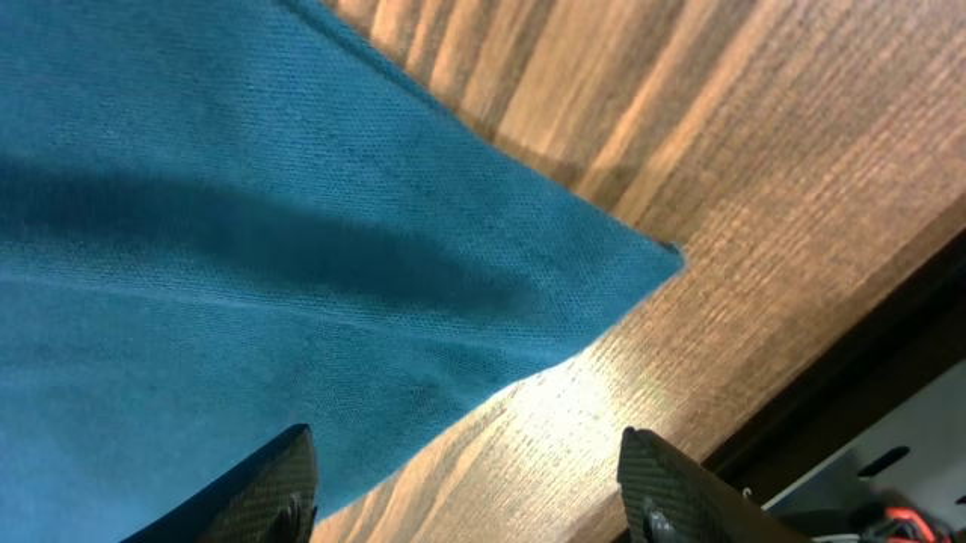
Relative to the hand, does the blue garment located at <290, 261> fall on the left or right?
left
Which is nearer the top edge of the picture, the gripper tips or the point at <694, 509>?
the gripper tips
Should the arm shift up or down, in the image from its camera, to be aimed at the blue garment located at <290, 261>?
up
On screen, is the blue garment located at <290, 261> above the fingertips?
yes
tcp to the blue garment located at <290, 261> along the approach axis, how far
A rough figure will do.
4 centimeters
